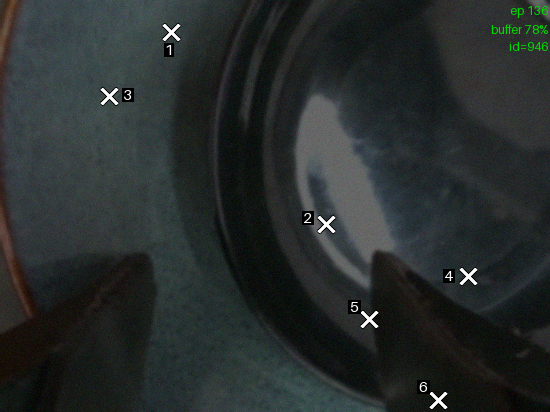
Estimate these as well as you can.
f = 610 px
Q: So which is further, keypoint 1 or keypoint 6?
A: keypoint 1
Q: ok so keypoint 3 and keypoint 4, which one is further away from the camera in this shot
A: keypoint 4
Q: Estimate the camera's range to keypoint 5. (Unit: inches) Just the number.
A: 6.9
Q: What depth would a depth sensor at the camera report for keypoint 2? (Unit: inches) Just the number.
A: 6.8
